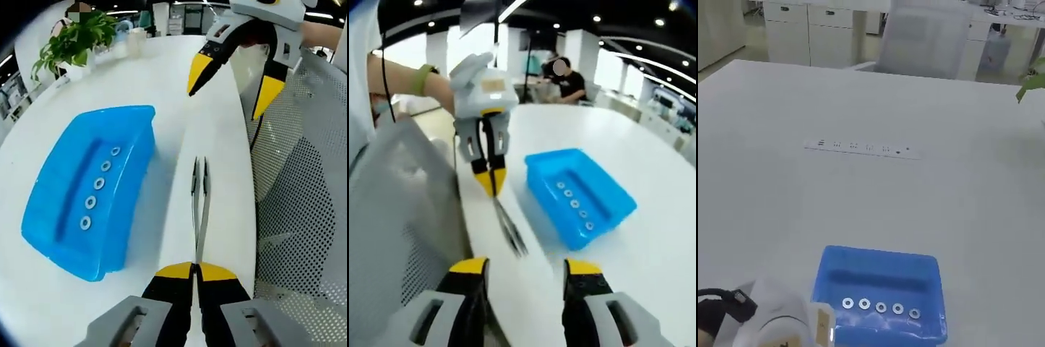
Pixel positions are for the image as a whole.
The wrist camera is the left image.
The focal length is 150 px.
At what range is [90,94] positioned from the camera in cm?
33.4

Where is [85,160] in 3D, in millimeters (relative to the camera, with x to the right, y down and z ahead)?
(-126, -20, 190)

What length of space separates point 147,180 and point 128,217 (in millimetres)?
51

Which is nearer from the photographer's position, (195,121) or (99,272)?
(99,272)

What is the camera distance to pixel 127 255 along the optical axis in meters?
0.126

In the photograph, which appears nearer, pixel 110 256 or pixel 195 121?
pixel 110 256

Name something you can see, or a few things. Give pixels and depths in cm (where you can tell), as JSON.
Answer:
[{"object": "container", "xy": [65, 224]}, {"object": "washers", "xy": [96, 184], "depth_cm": 17.0}]

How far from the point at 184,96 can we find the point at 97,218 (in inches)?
9.74

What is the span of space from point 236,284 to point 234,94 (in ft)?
1.024

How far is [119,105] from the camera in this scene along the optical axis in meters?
0.267

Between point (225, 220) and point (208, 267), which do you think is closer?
point (208, 267)

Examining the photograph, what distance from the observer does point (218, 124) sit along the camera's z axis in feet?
0.688

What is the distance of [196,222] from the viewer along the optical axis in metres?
0.138

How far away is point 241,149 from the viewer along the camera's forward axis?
0.594ft

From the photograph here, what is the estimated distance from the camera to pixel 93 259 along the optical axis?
0.398 feet

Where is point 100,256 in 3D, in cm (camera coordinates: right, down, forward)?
(-4.9, 5.1, 8.1)

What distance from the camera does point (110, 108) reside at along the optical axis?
16.7 centimetres

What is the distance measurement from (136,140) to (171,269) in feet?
0.358
